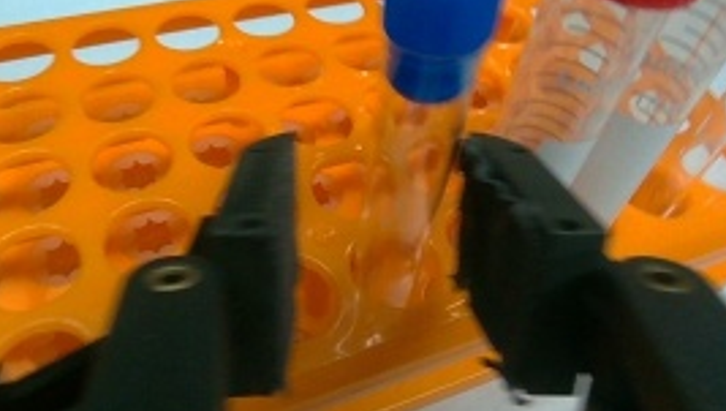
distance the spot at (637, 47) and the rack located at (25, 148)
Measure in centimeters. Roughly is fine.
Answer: Going straight from the spot at (637, 47) to the rack located at (25, 148) covers 13 centimeters.
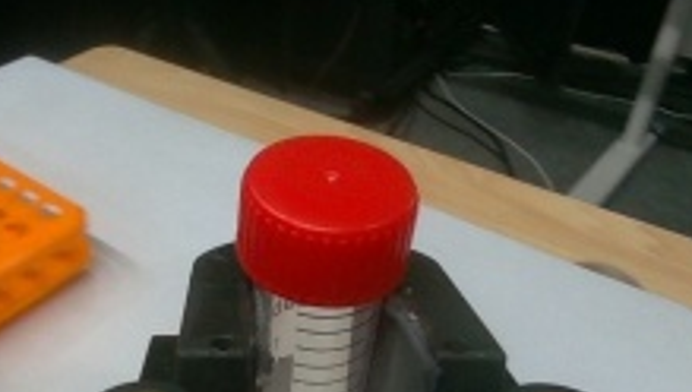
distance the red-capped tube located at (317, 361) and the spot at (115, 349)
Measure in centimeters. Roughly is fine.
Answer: Going straight from the red-capped tube located at (317, 361) to the spot at (115, 349) covers 30 centimeters.
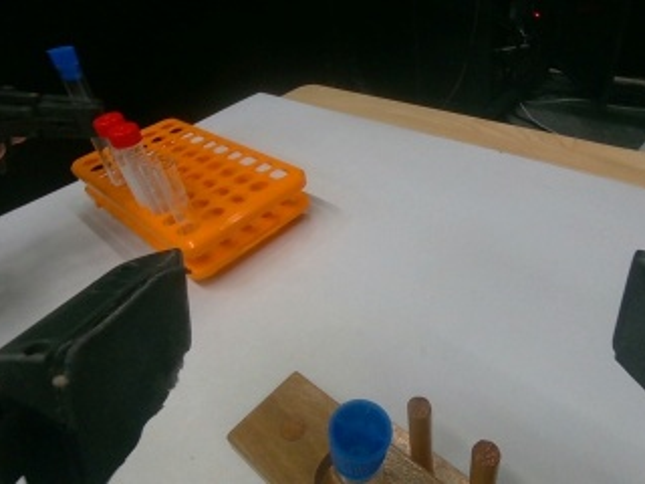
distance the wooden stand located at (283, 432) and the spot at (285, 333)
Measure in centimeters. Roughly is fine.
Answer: Going straight from the wooden stand located at (283, 432) to the spot at (285, 333) covers 15 centimeters.
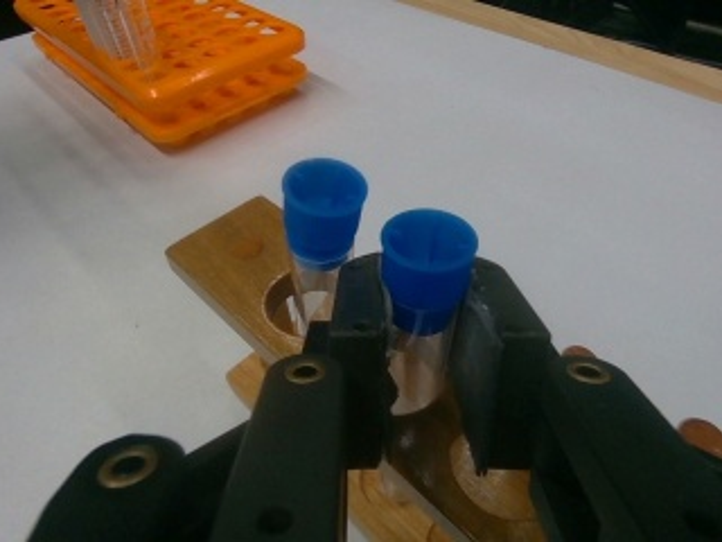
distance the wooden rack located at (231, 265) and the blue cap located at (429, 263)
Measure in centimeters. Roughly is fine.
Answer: Going straight from the wooden rack located at (231, 265) to the blue cap located at (429, 263) covers 8 centimeters.
